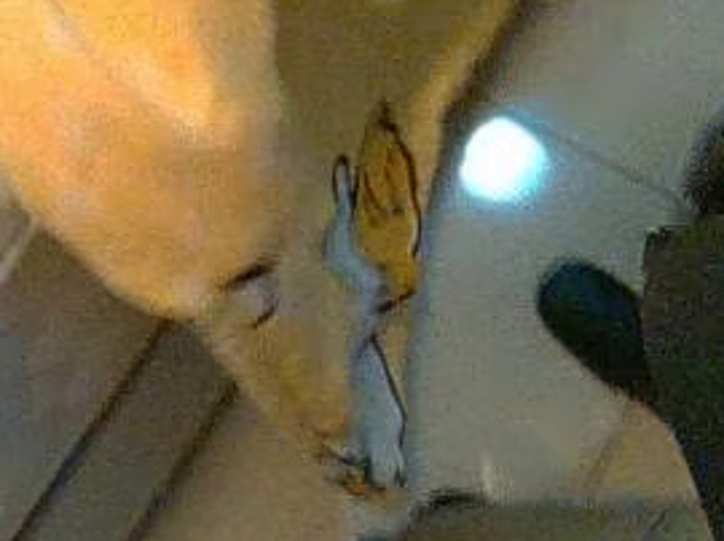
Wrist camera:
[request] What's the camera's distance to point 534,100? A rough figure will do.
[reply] 0.87 m
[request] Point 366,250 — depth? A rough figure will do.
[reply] 0.64 m
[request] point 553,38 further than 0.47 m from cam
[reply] yep
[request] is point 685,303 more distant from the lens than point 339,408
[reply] nope
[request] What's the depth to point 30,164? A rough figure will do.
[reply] 0.29 m
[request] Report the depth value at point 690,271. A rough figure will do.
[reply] 0.10 m
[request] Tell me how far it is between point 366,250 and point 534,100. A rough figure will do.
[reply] 0.29 m
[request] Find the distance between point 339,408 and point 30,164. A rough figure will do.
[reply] 0.20 m
